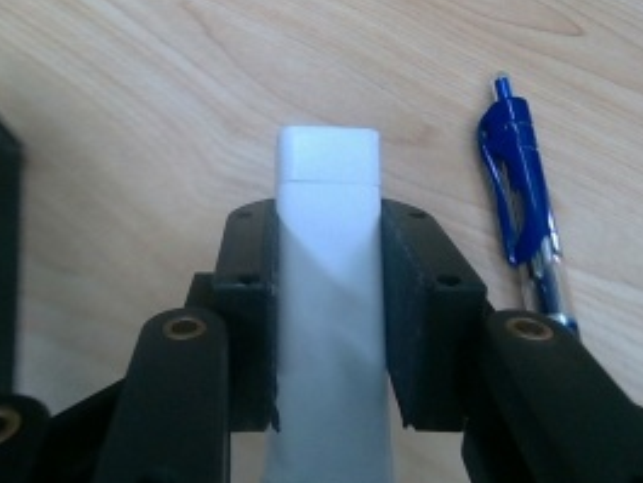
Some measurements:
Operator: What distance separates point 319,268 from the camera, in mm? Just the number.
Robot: 98
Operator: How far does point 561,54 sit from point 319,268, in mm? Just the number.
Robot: 131
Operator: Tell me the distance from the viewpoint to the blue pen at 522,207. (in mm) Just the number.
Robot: 153
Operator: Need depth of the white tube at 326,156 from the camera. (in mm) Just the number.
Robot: 105
